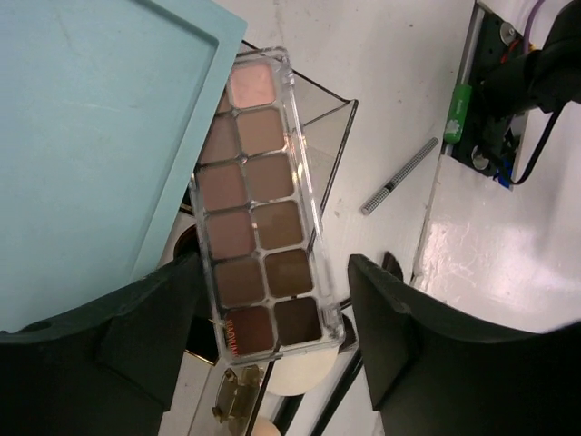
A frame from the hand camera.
1. What is the longest dimension of the palette?
I'd say 119 millimeters.
2. The palette — depth?
Roughly 150 millimeters.
3. Check whether the palette measures more than 100 millimeters from side to side.
no
